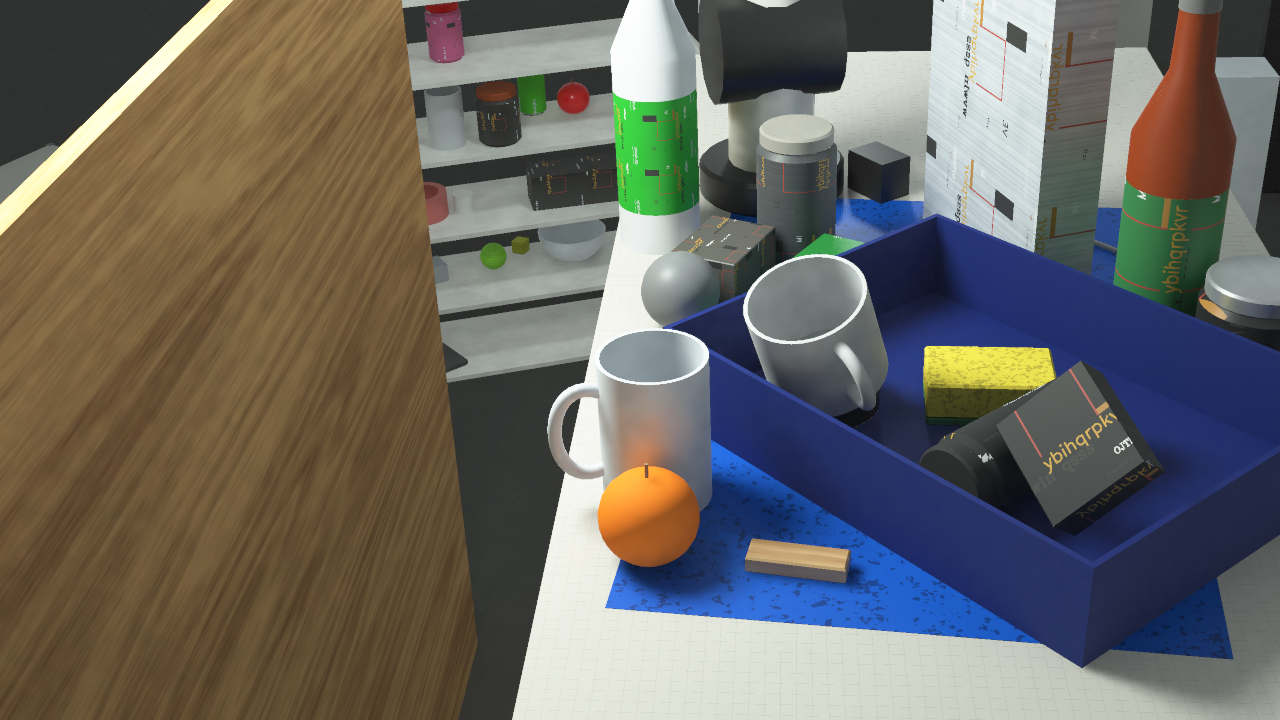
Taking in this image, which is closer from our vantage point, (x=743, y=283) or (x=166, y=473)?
(x=166, y=473)

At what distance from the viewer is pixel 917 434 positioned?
120.1cm

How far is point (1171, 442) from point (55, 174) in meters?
0.803

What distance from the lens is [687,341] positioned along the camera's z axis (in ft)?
3.682

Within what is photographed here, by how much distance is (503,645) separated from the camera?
248.3cm

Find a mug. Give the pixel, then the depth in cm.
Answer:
[812,312], 121.3 cm

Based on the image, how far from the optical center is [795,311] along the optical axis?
1.209m

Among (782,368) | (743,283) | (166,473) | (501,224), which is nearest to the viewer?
(782,368)

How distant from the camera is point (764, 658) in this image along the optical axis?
3.255 ft

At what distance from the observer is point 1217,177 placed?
3.900 ft

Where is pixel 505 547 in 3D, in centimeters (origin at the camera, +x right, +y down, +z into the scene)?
(-22.7, 31.6, 270.6)

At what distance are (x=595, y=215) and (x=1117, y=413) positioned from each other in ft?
7.054

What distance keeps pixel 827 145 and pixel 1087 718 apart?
621 millimetres

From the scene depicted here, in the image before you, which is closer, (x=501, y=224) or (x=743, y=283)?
(x=743, y=283)

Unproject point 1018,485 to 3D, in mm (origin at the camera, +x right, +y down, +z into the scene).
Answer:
(254, 84, 1080)

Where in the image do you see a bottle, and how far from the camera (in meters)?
[1178, 171], 1.184 meters

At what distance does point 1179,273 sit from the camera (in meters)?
1.223

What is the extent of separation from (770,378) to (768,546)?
14.9cm

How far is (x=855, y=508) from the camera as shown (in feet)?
3.601
